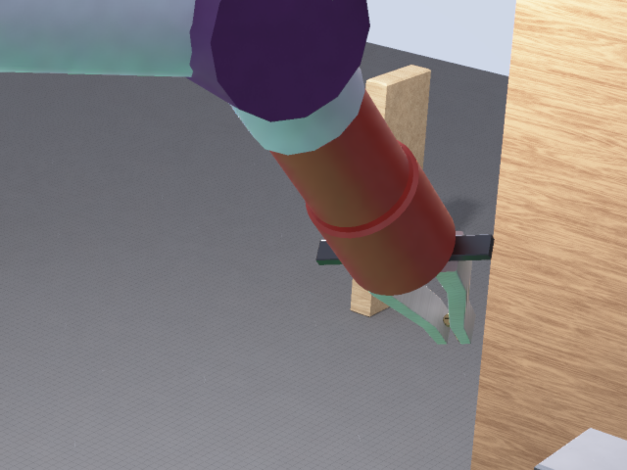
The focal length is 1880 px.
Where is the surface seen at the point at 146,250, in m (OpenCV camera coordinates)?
(-0.380, 0.035, 4.276)

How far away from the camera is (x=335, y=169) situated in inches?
34.48

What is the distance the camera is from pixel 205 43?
30.49 inches

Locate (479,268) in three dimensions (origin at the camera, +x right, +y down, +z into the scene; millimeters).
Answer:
(378, 77, 4286)

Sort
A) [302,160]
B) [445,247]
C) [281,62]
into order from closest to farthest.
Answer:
1. [281,62]
2. [302,160]
3. [445,247]

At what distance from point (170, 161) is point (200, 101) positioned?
54.2 centimetres

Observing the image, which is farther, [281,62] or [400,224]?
[400,224]

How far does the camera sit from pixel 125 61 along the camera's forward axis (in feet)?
2.580

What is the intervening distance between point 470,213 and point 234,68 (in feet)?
12.685

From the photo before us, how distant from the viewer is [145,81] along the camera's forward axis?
217.46 inches

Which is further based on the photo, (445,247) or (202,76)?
(445,247)

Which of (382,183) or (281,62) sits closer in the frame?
(281,62)

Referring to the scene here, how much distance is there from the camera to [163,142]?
500.6 cm

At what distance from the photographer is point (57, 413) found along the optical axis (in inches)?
137.23

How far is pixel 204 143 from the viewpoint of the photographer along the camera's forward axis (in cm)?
501.8

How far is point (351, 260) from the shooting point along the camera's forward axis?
3.086 ft

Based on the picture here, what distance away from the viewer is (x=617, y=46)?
252.2 centimetres

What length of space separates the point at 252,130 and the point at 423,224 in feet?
0.387

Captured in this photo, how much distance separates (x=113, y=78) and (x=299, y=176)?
185.21 inches

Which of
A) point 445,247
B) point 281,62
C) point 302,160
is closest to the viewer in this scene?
point 281,62

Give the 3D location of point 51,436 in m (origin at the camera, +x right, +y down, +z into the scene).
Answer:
(-0.474, 0.364, 3.400)

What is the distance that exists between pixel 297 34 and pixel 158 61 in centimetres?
6.0
